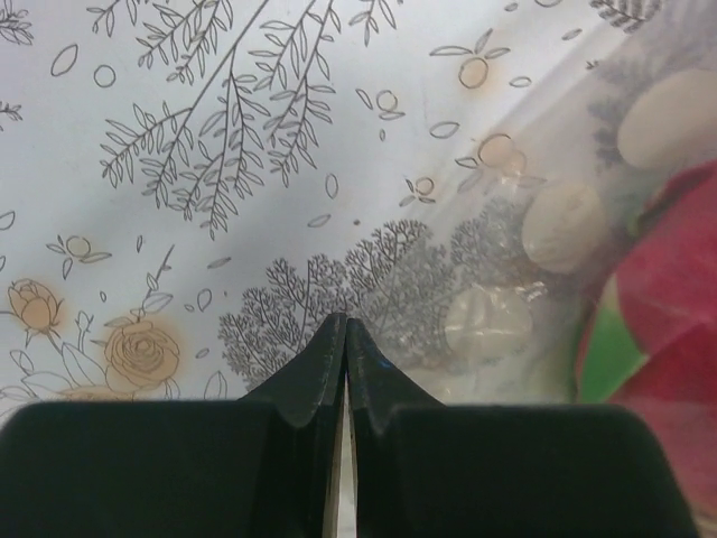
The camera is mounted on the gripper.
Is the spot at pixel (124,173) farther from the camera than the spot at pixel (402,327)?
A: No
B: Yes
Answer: A
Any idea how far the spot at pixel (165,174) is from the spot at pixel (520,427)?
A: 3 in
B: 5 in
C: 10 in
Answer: B
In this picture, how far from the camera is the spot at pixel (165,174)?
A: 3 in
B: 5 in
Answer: B
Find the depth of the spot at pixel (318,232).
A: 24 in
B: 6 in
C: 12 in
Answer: B
